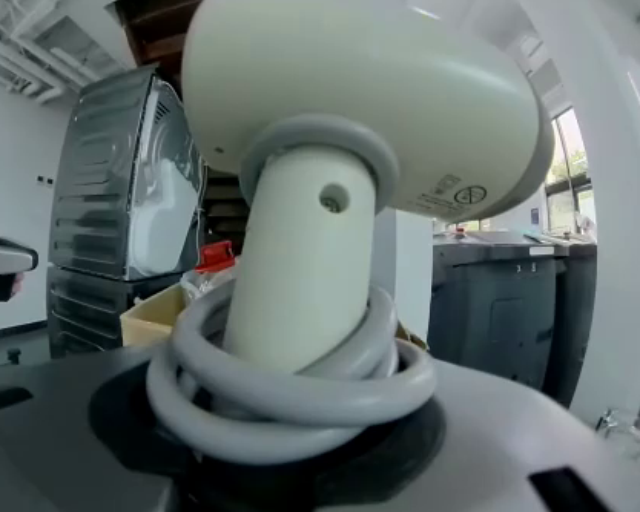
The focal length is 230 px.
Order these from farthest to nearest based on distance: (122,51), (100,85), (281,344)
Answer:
(122,51)
(100,85)
(281,344)

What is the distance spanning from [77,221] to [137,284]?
36.2 cm

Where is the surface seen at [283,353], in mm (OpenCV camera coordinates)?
(-11, 33, 75)

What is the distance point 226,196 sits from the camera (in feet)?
7.096

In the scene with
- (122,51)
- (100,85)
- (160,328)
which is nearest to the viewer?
(160,328)

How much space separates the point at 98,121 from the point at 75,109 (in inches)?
8.84

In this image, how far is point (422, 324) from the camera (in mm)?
577

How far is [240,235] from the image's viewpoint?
252.0cm

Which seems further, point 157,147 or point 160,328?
point 157,147

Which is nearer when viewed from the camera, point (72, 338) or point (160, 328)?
point (160, 328)

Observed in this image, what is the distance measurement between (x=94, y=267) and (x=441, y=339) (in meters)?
1.224

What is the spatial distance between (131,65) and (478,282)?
231.2 cm

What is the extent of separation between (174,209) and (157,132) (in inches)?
12.35

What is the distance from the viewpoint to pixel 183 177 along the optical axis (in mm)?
836

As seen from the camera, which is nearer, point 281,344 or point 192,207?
point 281,344

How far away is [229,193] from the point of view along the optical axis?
2.159 m

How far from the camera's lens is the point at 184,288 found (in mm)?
586

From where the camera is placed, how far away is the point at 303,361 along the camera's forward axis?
3.01 inches

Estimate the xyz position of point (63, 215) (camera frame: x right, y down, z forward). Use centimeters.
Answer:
(-99.0, -12.6, 55.9)

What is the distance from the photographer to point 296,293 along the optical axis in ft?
0.256

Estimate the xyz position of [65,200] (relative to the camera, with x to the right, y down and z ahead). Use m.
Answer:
(-0.989, -0.190, 0.556)

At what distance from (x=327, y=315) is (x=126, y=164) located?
87.9 centimetres

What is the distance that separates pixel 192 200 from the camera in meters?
0.925
